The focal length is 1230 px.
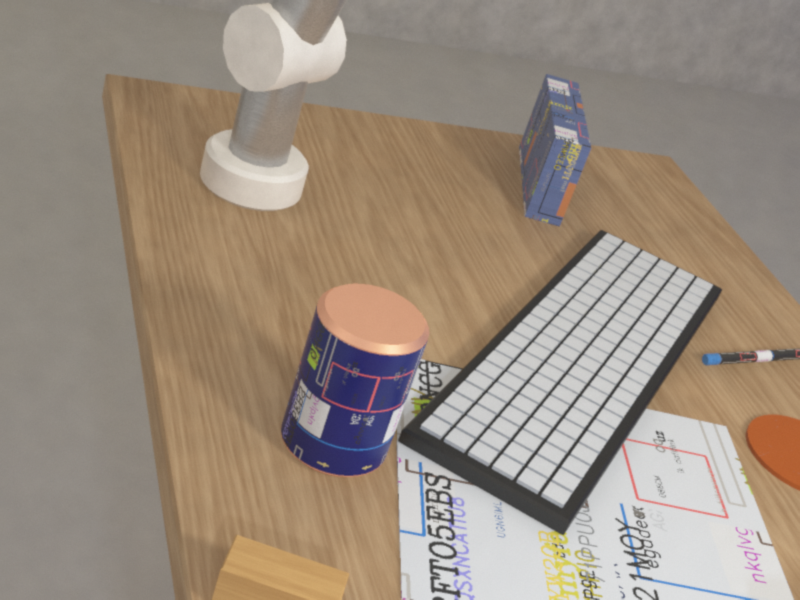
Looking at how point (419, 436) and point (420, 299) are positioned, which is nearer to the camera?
point (419, 436)

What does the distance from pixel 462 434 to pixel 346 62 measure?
2.537 metres

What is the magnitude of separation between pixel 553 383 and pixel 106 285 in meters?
1.338

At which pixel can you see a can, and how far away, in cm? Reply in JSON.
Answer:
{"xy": [353, 379], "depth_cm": 76.3}

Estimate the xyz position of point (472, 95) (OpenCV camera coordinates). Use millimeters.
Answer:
(197, -555, 3335)

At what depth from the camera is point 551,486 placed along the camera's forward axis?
32.85 inches

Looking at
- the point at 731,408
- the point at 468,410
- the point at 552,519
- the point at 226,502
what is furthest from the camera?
the point at 731,408

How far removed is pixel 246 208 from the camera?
107.1 cm

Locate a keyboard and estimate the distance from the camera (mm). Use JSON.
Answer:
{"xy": [565, 380], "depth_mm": 950}

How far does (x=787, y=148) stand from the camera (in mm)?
3692

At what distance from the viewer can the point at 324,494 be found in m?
0.792

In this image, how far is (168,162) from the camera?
1.101 metres

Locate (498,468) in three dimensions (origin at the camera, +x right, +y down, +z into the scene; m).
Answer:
(0.067, 0.114, 0.835)

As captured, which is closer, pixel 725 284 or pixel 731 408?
pixel 731 408

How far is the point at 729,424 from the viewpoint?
99.9 cm

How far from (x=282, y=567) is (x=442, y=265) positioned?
448 mm

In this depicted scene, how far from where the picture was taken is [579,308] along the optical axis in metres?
1.050

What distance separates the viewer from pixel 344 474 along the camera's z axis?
0.804 m

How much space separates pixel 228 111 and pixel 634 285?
434 mm
